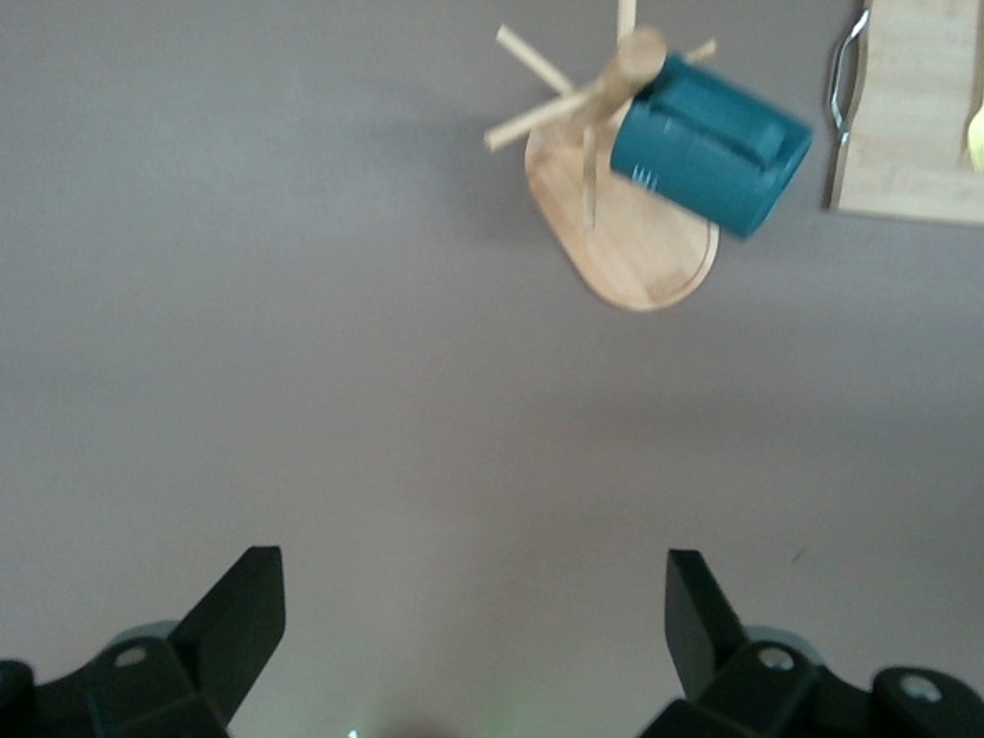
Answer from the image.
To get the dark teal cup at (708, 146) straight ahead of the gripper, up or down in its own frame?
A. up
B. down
A. up
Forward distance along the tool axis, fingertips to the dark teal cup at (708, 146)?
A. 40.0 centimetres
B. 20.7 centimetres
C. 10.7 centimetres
B. 20.7 centimetres
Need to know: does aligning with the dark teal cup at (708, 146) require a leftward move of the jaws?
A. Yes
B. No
B. No
